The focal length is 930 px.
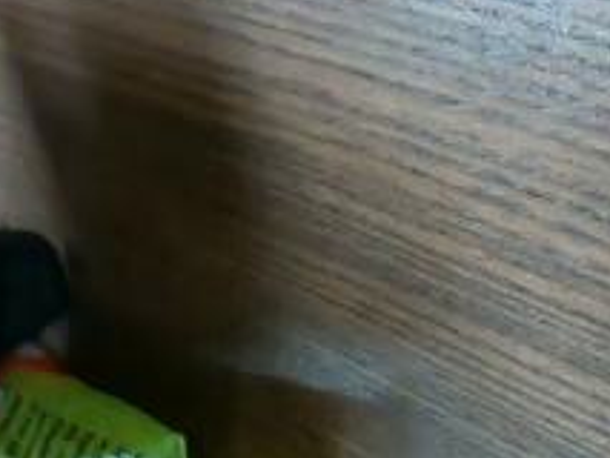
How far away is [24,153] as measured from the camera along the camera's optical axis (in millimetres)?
216

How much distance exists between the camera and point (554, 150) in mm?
124

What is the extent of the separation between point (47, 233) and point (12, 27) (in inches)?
1.69

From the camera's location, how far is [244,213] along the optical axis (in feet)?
0.557

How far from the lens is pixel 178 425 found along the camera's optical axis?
0.639 feet

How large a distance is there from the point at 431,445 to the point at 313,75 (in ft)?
0.204

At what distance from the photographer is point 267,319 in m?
0.170

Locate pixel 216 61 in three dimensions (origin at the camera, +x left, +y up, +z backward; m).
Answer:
(0.014, 0.028, -0.169)

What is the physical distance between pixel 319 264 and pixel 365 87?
31mm

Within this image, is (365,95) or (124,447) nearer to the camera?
(365,95)

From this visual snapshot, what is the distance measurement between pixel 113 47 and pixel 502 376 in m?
0.100

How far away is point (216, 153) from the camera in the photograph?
0.566 feet

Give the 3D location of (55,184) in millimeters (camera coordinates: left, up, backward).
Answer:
(51, 9, -210)

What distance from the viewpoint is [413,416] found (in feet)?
0.490

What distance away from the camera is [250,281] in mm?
172

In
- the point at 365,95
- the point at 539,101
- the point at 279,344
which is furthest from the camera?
the point at 279,344

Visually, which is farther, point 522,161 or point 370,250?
point 370,250

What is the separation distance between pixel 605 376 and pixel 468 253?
2.8cm

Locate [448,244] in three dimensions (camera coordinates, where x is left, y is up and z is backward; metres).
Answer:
(-0.022, -0.002, -0.139)

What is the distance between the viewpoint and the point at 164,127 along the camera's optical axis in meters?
0.181

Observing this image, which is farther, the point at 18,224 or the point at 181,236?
the point at 18,224

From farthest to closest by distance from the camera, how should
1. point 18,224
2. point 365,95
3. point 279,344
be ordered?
point 18,224
point 279,344
point 365,95
